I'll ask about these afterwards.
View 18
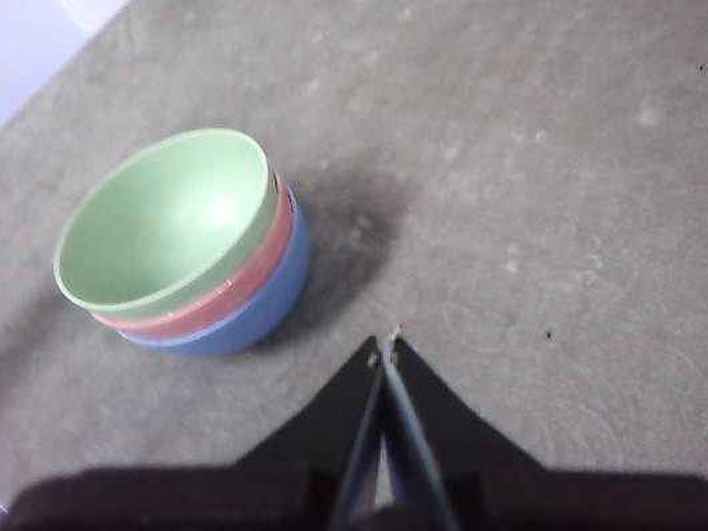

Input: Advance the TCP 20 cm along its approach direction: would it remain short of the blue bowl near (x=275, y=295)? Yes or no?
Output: yes
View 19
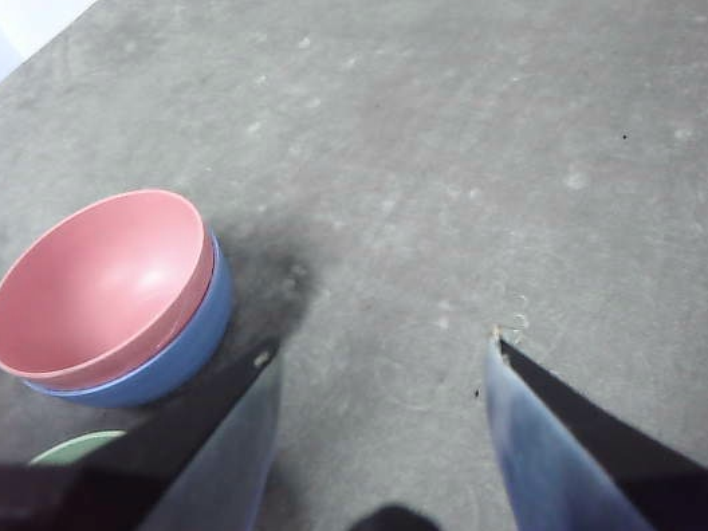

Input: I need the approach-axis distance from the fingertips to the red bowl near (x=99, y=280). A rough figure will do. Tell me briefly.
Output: Roughly 30 cm.
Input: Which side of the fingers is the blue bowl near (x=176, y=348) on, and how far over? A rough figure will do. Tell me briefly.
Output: Probably 12 cm left.
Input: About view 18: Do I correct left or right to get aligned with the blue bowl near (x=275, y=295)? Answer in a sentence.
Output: The answer is left.
